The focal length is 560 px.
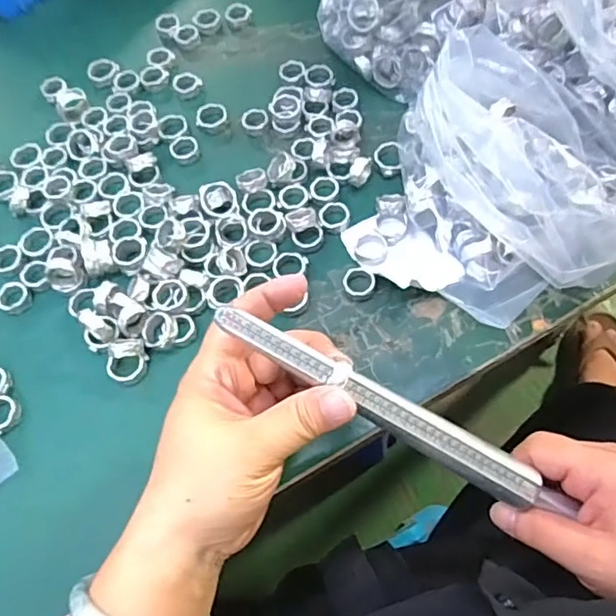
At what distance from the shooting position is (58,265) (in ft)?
1.216

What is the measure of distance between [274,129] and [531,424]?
45.3 centimetres

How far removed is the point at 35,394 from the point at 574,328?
0.966 metres

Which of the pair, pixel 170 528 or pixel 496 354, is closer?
pixel 170 528

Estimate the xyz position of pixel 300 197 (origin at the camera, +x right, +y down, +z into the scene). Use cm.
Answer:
(-0.5, -7.6, 39.0)

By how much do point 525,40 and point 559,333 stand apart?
802 millimetres

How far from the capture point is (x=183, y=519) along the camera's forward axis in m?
0.232

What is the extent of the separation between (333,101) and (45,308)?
251 mm

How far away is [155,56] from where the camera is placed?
46.2 centimetres

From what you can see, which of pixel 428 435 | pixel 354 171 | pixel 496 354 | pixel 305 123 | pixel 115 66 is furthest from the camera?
pixel 115 66

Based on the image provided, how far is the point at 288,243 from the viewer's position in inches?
14.82

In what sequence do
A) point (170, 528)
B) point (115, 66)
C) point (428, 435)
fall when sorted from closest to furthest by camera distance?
point (170, 528), point (428, 435), point (115, 66)

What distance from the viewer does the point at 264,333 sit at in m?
0.248

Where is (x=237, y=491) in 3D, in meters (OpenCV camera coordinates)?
(-0.030, 0.078, 0.233)

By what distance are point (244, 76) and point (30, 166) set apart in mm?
174

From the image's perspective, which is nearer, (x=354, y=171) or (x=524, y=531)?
(x=524, y=531)

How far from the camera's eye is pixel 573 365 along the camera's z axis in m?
1.003

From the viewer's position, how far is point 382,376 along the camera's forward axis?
0.331 meters

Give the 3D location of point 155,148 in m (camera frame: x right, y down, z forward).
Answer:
(-0.112, -0.117, 0.425)

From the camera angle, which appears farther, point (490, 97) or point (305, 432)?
point (490, 97)

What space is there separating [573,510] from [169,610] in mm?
203

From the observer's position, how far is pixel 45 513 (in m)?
0.320

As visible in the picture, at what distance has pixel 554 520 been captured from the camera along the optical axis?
0.881 ft
